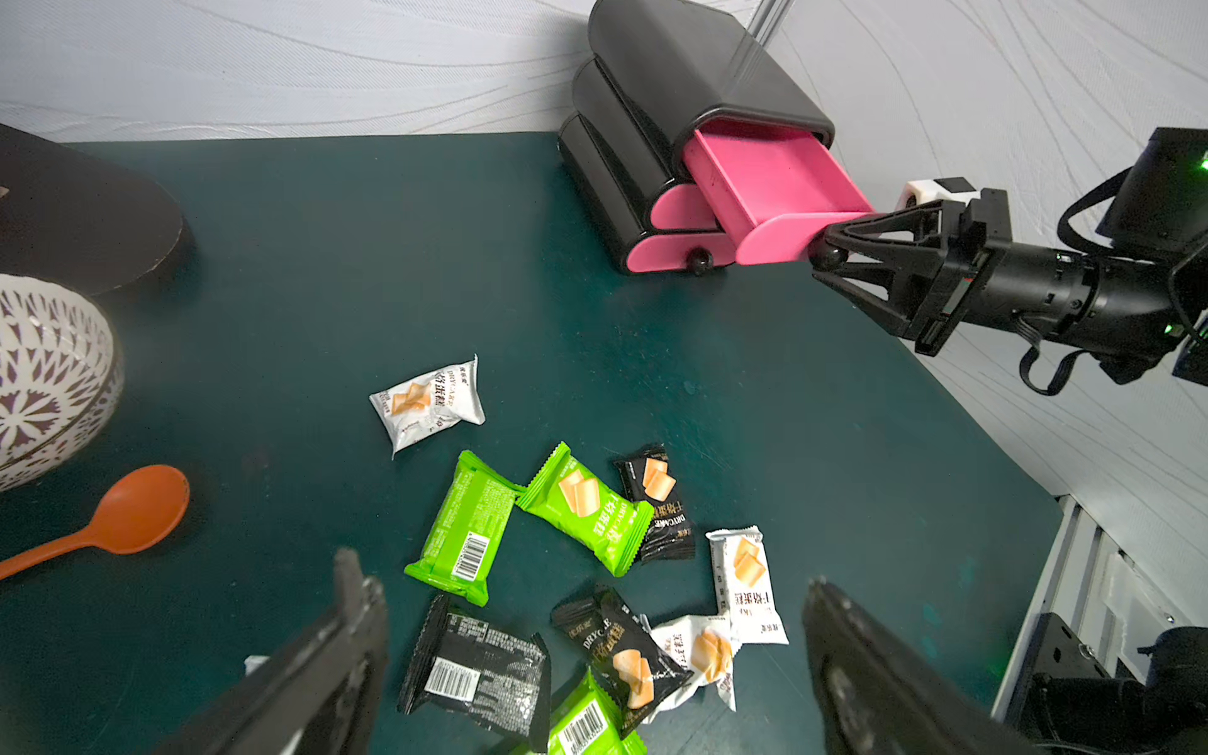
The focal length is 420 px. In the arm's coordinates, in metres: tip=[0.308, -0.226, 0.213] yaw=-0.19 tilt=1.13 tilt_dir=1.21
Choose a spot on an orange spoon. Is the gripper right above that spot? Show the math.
Orange spoon: at (124, 513)
Going straight down, the gripper lands at: (487, 658)
Error right in the picture ≈ -0.194 m
Error up in the picture ≈ 0.055 m
Picture right, in the arm's axes = (cos(yaw), sin(yaw)) = (cos(-0.19), sin(-0.19)) = (0.982, -0.189)
Picture up, in the arm's axes = (-sin(yaw), cos(yaw)) = (0.189, 0.982)
Move = error right × picture right + error up × picture up = -0.194 × (0.982, -0.189) + 0.055 × (0.189, 0.982) = (-0.180, 0.091) m
Target = tip + move = (0.308, -0.226) + (-0.180, 0.091) = (0.128, -0.135) m
Distance to move = √((-0.180)² + 0.091²) = 0.202 m
Lined up (within 0.02 m)? 0.202 ≥ 0.02, so no
